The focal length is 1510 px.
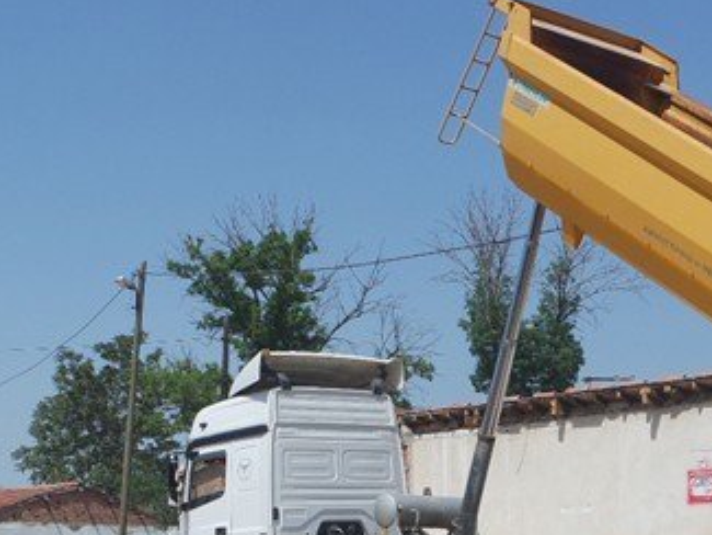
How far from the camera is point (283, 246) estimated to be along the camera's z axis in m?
41.1

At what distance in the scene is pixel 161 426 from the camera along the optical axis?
49.8 m

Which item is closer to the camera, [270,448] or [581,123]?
[581,123]

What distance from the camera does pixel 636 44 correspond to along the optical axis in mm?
14173

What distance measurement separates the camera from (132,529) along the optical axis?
5799 cm

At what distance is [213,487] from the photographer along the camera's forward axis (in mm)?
17740

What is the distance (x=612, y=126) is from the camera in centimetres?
1321

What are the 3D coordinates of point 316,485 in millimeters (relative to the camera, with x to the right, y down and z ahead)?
(-448, 2463, 16955)

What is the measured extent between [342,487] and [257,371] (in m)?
1.65

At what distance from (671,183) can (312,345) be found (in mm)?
29549

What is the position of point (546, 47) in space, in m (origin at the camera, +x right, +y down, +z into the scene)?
(1.69, -1.96, 13.97)

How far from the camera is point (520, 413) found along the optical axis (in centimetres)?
2603

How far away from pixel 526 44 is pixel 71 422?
50.9m

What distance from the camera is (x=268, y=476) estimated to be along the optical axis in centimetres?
1676

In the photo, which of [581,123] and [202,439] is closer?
[581,123]

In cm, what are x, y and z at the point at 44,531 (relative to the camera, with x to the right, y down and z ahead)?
(-1229, 1041, 5838)

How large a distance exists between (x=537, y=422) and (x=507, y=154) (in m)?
12.3

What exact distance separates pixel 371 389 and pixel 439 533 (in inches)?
75.9

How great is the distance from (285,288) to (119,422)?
887 inches

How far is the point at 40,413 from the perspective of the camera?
230ft
